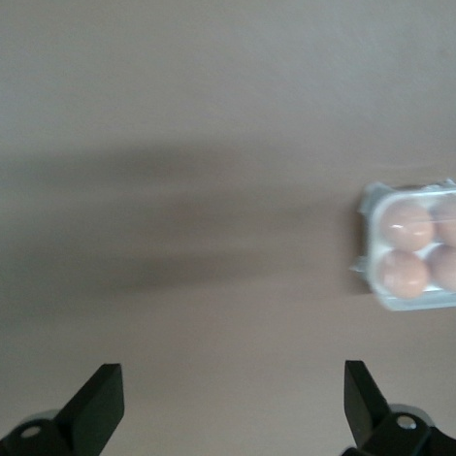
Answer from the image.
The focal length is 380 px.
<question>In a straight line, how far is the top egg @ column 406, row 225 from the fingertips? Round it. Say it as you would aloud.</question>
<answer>Twenty centimetres.</answer>
